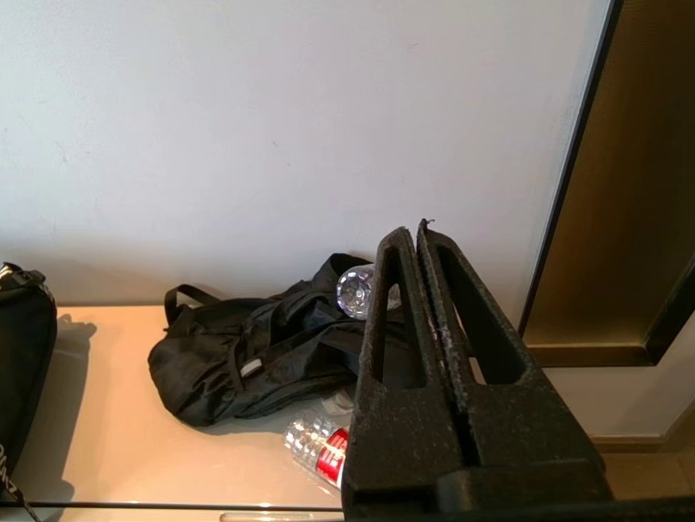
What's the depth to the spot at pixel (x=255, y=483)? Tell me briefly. Its depth is about 66.8cm.
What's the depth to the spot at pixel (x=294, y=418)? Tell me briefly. Its depth is about 70.9cm.
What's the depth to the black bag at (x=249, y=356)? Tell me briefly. Its depth is about 71.4cm.
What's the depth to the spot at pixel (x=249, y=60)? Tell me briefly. Its depth is about 58.5cm.
